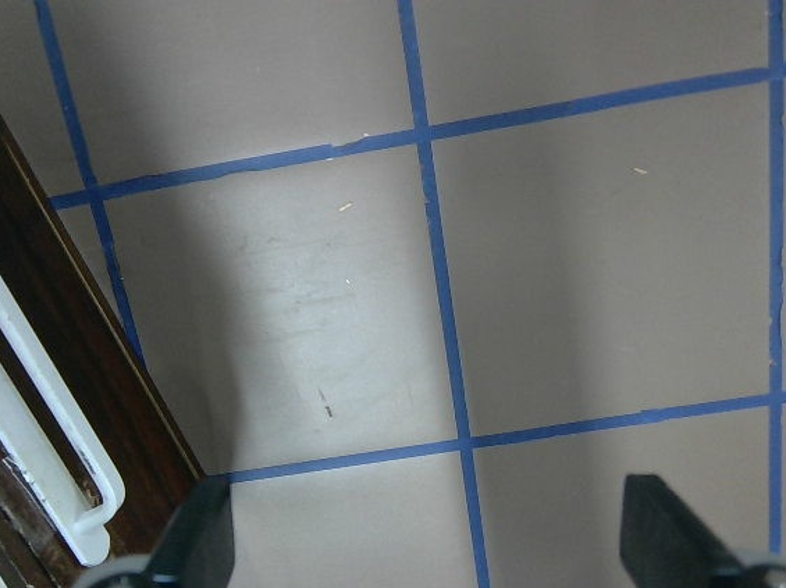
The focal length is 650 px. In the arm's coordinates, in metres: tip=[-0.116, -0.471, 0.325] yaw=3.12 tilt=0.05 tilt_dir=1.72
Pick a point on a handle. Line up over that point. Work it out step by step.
Handle: at (79, 521)
Where the gripper would land: (401, 271)
Gap right in the image ≈ -0.175 m
Gap up in the image ≈ -0.105 m
Image right, in the arm's axes = (cos(yaw), sin(yaw)) = (cos(3.12), sin(3.12)) = (-1.000, 0.022)
Image up, in the arm's axes = (-sin(yaw), cos(yaw)) = (-0.022, -1.000)
Move = gap right * image right + gap up * image up = -0.175 * (-1.000, 0.022) + (-0.105) * (-0.022, -1.000) = (0.177, 0.101) m
Target = tip + move = (-0.116, -0.471) + (0.177, 0.101) = (0.061, -0.370) m
Distance to move = sqrt(0.177^2 + 0.101^2) = 0.204 m
Lined up already (within 0.02 m)? 0.204 >= 0.02, so no
